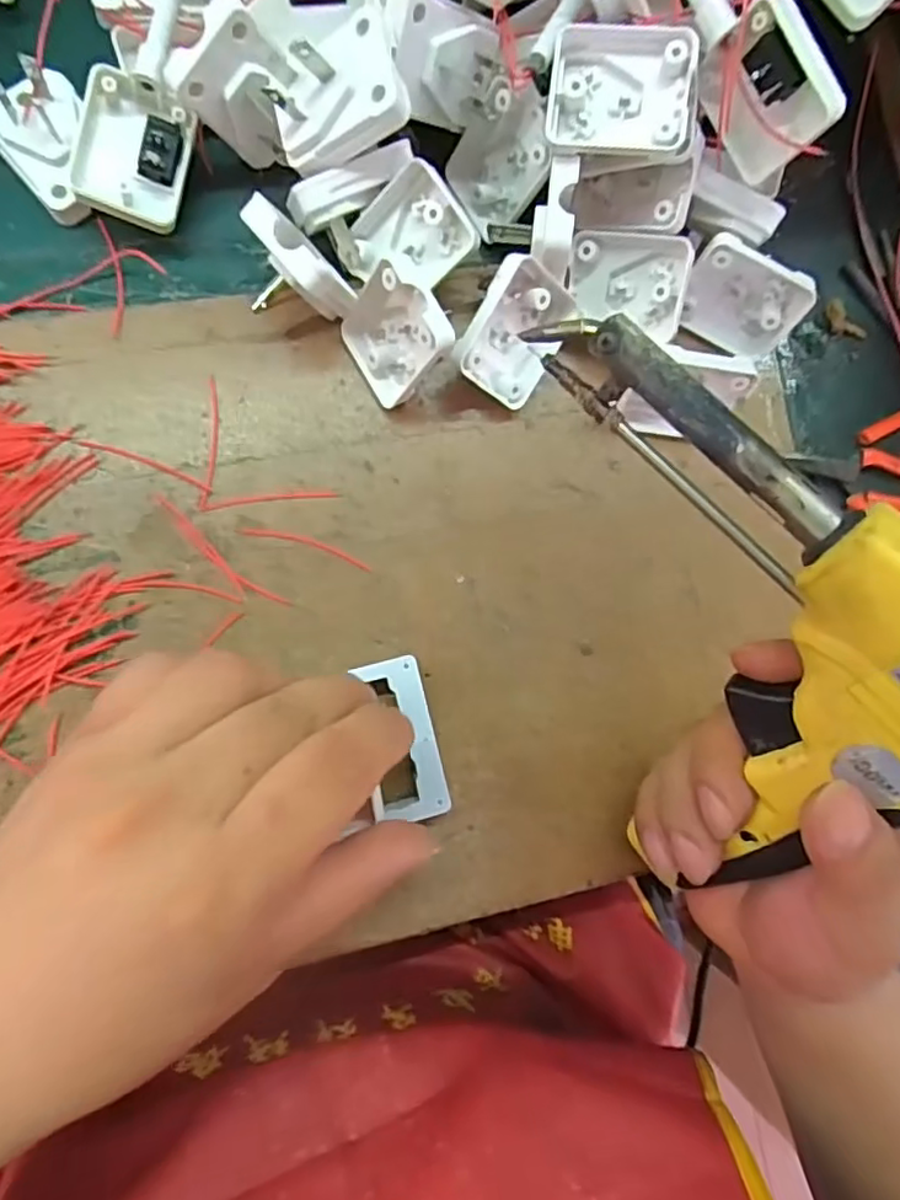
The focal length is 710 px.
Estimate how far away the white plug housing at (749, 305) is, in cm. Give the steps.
Edges: (693, 263), (801, 321)
Physical size ≈ 5.2 cm
Size in the image = √((801 − 693)² + (321 − 263)²) = 123 px
Distance from the camera = focal length × physical size / size in the image = 710 × 5.2 / 123 = 30.0 cm
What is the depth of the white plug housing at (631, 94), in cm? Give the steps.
Edges: (548, 94), (696, 93)
Physical size ≈ 5.3 cm
Size in the image = √((696 − 548)² + (94 − 93)²) = 148 px
Distance from the camera = focal length × physical size / size in the image = 710 × 5.3 / 148 = 25.4 cm
